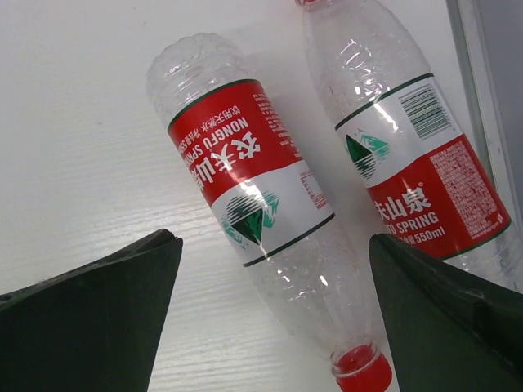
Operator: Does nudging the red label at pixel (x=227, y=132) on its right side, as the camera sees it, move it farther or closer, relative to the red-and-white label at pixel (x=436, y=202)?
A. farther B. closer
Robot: A
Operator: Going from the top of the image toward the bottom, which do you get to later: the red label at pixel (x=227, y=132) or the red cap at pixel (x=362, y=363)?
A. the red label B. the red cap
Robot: B
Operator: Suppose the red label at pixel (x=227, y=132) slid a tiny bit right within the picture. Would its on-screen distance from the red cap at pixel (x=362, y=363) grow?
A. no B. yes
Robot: A
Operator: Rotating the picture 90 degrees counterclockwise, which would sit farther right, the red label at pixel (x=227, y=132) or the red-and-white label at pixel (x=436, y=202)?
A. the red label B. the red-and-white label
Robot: B
